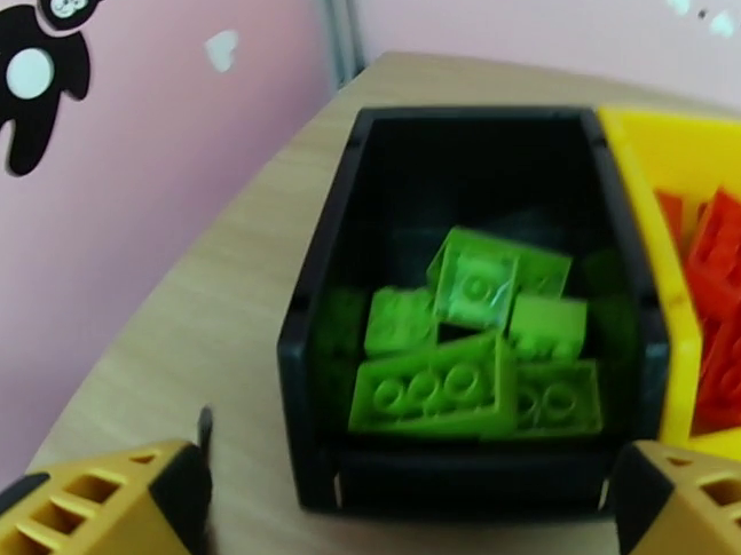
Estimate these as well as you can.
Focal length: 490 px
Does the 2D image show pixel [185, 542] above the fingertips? no
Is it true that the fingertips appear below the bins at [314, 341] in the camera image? yes
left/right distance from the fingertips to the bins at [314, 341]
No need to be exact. left by 3 cm
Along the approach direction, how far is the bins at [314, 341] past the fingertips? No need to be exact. around 6 cm
